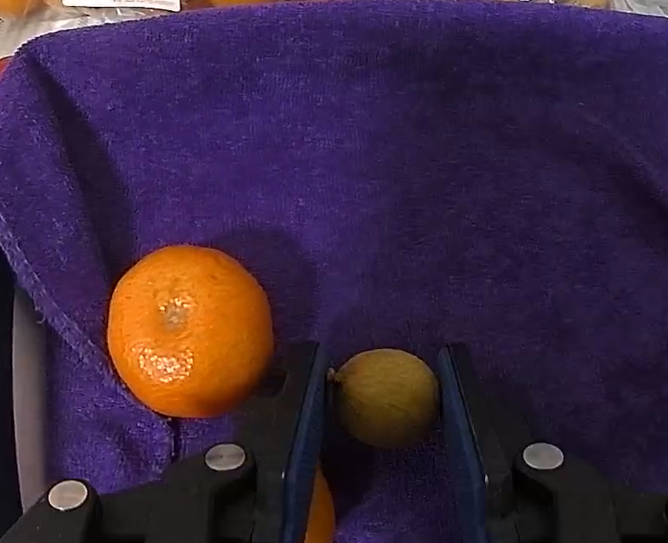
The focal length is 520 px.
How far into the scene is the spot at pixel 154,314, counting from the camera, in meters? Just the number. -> 0.11
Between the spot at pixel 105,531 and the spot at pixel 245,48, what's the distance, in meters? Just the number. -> 0.13
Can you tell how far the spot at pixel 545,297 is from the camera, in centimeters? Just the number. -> 14
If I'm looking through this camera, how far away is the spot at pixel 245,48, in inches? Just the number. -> 6
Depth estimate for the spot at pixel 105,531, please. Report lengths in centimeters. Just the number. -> 7
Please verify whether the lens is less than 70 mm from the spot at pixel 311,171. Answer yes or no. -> No.
